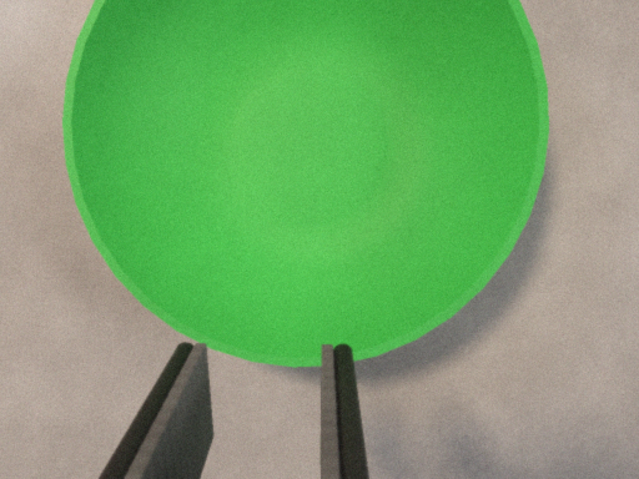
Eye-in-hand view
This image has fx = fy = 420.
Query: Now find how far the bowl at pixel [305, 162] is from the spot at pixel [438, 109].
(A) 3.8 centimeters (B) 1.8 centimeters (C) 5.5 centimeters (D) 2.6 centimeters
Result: (C)
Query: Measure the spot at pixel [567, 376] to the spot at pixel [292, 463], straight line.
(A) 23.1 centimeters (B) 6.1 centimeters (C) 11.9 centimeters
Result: (C)
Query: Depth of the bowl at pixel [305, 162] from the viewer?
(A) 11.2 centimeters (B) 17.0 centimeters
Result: (B)
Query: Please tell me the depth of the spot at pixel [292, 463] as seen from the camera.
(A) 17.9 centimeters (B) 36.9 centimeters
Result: (A)
